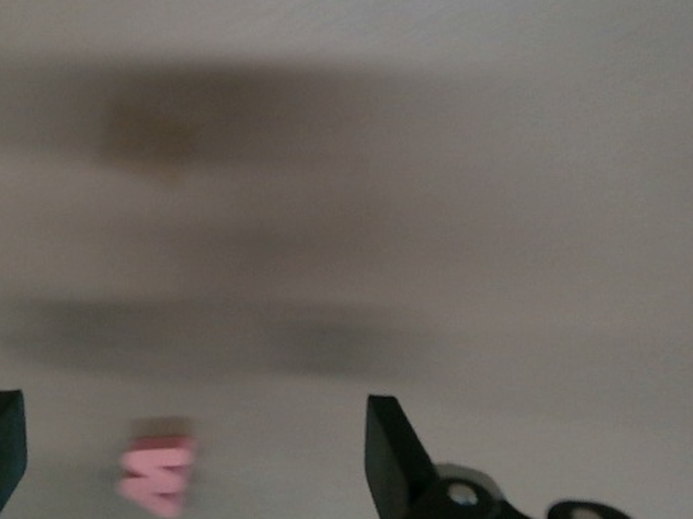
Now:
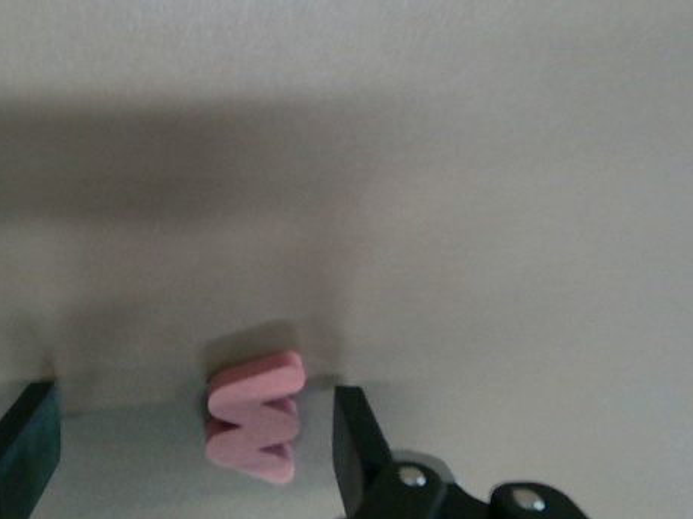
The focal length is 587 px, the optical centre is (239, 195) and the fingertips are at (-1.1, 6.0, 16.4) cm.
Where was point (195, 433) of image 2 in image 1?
[113, 473]
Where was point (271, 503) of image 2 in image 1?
out of view
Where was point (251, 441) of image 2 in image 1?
[149, 487]
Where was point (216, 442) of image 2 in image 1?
[124, 483]
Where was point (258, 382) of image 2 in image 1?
[160, 453]
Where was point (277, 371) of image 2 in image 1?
[174, 449]
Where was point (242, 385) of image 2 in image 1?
[148, 453]
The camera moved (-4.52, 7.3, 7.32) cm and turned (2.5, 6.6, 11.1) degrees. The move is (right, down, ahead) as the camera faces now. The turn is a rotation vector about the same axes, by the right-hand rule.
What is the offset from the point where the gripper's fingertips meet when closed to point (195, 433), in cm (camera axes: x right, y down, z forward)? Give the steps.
Same point in image 1: (113, 473)
Lens distortion: small
Corrected for the turn = (113, 473) rotated by (-2.5, -6.6, -11.1) degrees = (99, 540)
Parallax in y = 540 - 433 = 107 px
Pixels from centre = 540 - 195 = 345 px
Depth = (focal length * move down - pixels from centre * move ahead) / parallax = (587 * 7.3 - 345 * 7.32) / 107 = (4285.1 - 2525.4) / 107 = 1759.7 / 107 = 16.4 cm
Right of the camera = (x - centre x) * depth / focal length = (195 - 239) * 16.4 / 587 = -1.2 cm
Down from the camera = (y - centre y) * depth / focal length = (433 - 195) * 16.4 / 587 = 6.6 cm
From the fingertips = (right, down, depth) - fingertips = (-1.2, 6.6, 16.4) - (-1.1, 6.0, 16.4) = (-0.1, 0.6, 0.0) cm
Is that point where the fingertips would close? yes
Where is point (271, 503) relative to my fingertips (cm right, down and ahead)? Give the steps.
Same point in image 1: out of view, so can't triangulate
Estimated depth: about 16.5 cm
Right of the camera = (x - centre x) * depth / focal length = (271 - 239) * 16.5 / 587 = 0.9 cm
Down from the camera = (y - centre y) * depth / focal length = (503 - 195) * 16.5 / 587 = 8.7 cm
From the fingertips = (right, down, depth) - fingertips = (0.9, 8.7, 16.5) - (-1.1, 6.0, 16.4) = (2.0, 2.7, 0.1) cm
Is that point where the fingertips would close? no
